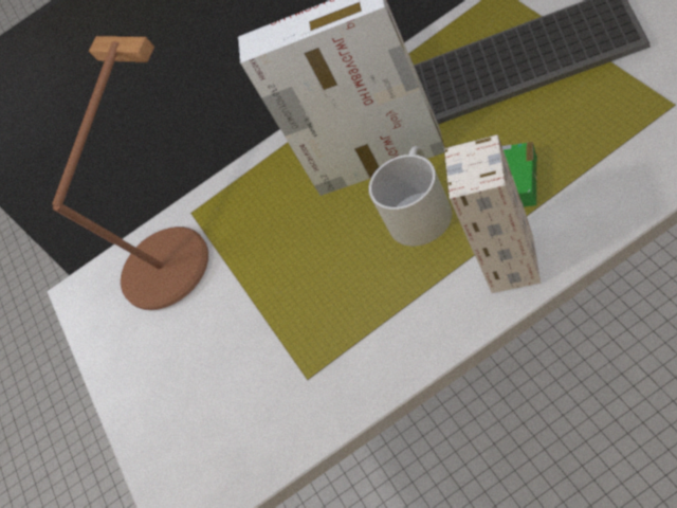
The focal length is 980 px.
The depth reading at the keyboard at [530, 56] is 1.43 metres.
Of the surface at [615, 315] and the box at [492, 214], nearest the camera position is the box at [492, 214].
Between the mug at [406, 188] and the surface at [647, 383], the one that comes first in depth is the mug at [406, 188].
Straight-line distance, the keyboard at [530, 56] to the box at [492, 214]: 0.41 metres.
